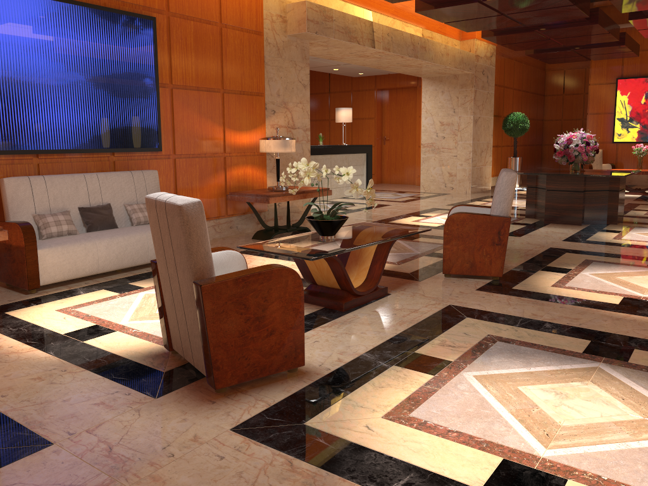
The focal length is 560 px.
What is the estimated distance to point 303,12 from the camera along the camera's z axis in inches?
307

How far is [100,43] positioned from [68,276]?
239 cm

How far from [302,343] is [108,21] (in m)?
4.33

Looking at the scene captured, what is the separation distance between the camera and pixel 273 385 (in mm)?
2857

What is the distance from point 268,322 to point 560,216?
21.7 ft

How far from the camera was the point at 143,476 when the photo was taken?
6.84ft

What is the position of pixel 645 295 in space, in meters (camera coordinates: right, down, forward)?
(2.55, 0.59, 4.46)

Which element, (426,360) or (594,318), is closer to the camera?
(426,360)

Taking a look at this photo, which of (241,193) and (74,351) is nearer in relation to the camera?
(74,351)

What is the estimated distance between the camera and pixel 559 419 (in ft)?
8.17

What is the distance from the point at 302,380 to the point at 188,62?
4787 mm

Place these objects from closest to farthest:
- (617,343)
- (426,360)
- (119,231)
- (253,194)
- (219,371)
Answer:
(219,371) < (426,360) < (617,343) < (119,231) < (253,194)

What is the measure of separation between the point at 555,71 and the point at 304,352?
1781cm

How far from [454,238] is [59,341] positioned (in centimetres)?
323

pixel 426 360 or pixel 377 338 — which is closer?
pixel 426 360

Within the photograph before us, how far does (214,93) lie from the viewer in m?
6.95

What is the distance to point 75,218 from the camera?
5.26m

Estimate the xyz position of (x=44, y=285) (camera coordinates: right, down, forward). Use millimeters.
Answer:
(-2333, 539, 4681)

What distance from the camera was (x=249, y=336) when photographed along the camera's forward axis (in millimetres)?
2771

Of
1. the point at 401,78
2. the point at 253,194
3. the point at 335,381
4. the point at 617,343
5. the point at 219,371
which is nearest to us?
the point at 219,371

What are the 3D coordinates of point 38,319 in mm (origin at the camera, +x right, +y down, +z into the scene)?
(-2009, 696, 3952)

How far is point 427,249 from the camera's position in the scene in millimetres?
6388

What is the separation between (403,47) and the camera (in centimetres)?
1001
